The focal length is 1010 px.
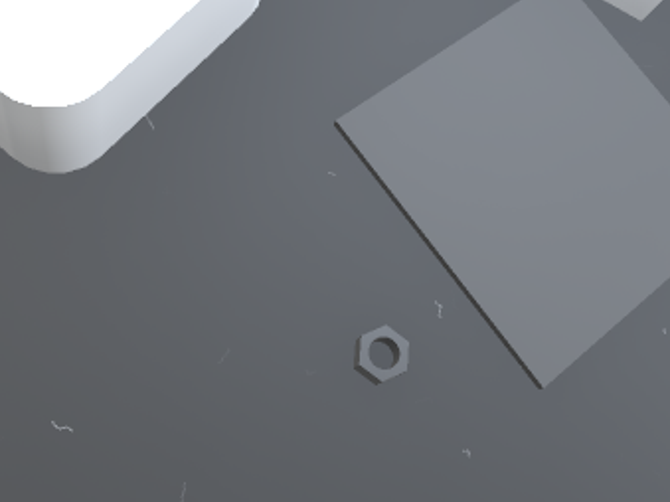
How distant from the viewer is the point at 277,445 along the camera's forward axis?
25.8 centimetres

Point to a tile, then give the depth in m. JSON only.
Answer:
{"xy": [544, 174], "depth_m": 0.291}

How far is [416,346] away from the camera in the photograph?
0.27 meters

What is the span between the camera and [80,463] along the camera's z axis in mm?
247

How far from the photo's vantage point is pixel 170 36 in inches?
9.50

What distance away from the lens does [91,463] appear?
0.814 feet

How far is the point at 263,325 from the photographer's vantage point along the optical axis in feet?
0.87

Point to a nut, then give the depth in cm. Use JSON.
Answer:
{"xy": [396, 348], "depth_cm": 26.7}
